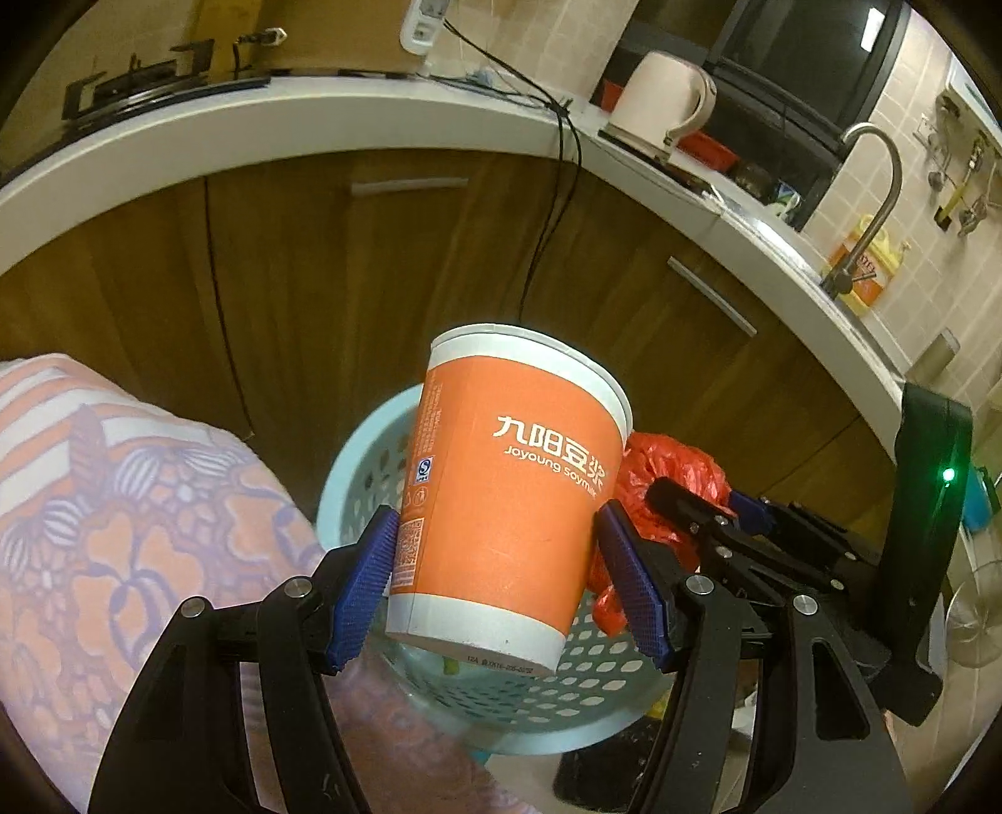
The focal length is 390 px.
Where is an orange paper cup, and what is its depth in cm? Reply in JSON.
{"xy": [523, 427], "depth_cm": 11.8}
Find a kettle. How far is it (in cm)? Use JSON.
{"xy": [645, 117], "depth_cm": 56.7}
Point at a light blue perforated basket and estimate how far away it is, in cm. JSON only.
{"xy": [603, 685], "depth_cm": 21.5}
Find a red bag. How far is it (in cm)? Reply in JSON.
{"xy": [652, 456], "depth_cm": 19.4}
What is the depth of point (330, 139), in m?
0.221
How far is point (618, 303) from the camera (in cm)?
50.8
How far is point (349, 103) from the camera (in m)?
0.204
